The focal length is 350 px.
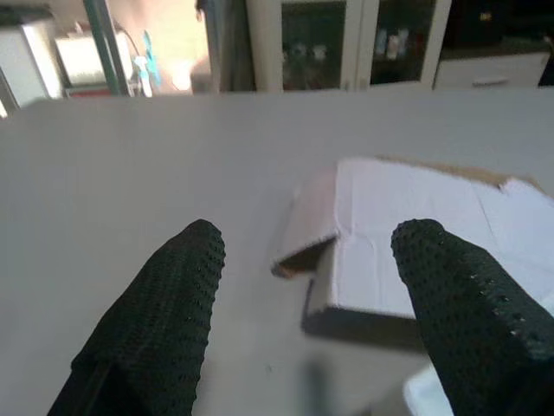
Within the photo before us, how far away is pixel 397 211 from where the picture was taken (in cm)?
22.5

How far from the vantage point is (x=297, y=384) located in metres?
0.17

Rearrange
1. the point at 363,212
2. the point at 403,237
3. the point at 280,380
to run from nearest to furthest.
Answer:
the point at 403,237 < the point at 280,380 < the point at 363,212

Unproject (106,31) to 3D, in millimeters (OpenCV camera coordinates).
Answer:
(-628, -641, 1240)

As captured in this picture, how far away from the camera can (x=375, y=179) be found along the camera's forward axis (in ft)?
0.82

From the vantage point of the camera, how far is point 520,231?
0.22 meters

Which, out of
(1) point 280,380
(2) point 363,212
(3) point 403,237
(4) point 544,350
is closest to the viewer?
(4) point 544,350

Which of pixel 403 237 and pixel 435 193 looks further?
pixel 435 193

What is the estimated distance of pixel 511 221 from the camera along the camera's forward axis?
9.02 inches

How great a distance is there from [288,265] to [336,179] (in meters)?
0.07

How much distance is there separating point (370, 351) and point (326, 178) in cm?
13.0

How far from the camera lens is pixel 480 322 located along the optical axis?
6.4 cm

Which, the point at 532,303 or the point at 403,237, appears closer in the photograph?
the point at 532,303

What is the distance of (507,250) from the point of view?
0.688 ft

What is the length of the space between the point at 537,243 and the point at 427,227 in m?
0.18

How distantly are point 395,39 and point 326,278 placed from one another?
1254mm

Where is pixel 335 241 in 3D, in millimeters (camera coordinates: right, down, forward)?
(33, 20, 208)

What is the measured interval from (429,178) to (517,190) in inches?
2.68

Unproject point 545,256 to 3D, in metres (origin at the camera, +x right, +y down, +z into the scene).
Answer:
(0.166, 0.030, 0.213)

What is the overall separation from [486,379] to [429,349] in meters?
0.02

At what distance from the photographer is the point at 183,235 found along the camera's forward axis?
0.301 ft

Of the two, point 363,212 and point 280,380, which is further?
point 363,212

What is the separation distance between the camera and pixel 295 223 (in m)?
0.25
